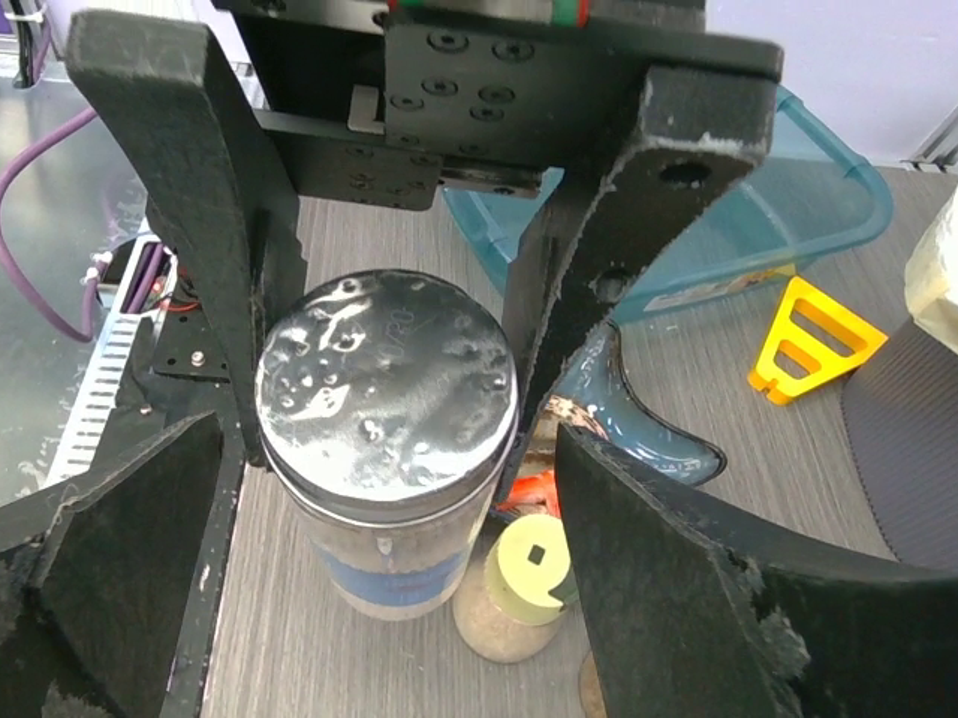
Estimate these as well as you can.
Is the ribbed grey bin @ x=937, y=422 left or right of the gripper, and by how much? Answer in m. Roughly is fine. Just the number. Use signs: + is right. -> 0.35
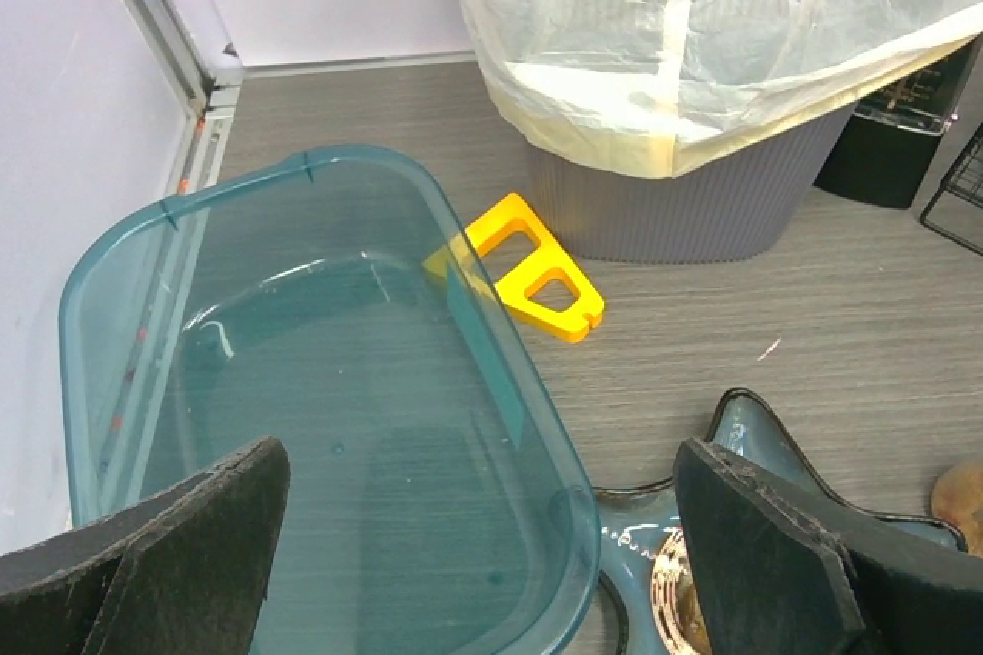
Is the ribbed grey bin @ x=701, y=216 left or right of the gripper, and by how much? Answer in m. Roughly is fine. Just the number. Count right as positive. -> 0.14
